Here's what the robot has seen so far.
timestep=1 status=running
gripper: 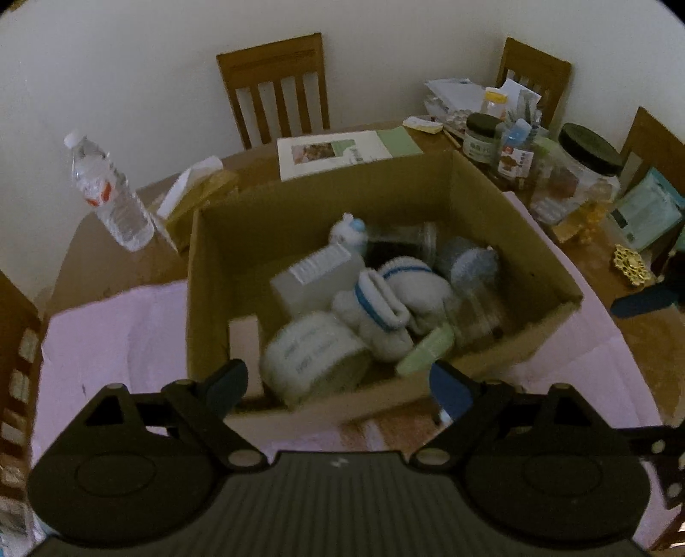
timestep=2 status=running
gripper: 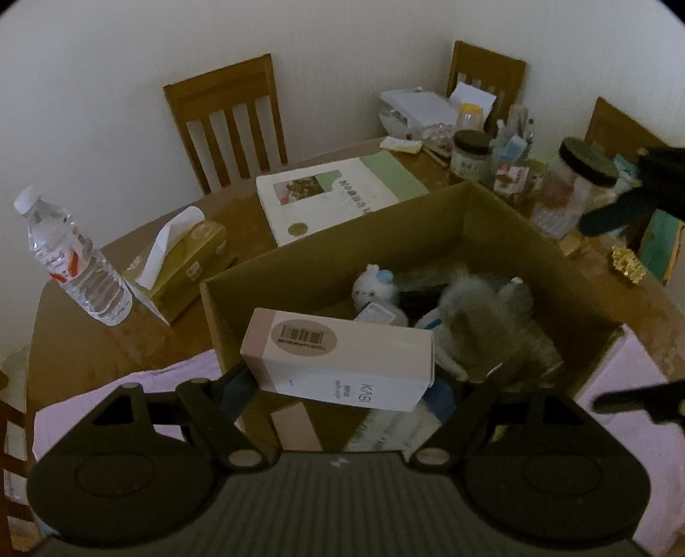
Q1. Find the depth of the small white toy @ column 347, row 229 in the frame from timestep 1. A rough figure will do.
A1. 329 mm

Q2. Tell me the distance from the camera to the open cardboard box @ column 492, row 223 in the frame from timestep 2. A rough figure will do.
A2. 301 mm

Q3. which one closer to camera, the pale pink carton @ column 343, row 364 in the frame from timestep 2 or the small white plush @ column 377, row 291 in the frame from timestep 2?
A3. The pale pink carton

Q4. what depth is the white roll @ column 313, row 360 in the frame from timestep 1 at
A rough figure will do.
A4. 211 mm

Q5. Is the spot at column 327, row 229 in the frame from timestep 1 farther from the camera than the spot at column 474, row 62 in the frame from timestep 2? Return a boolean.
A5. False

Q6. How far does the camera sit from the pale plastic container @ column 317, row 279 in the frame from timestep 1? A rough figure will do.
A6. 277 mm

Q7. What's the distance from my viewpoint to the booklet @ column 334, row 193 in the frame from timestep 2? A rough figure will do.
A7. 447 mm

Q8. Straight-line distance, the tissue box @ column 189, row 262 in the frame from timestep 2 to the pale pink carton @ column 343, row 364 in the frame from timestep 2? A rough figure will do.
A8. 286 mm

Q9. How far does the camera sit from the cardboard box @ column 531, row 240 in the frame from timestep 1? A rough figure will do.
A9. 239 mm

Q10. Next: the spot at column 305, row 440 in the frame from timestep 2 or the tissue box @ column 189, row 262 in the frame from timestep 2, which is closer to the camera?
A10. The spot at column 305, row 440 in the frame from timestep 2

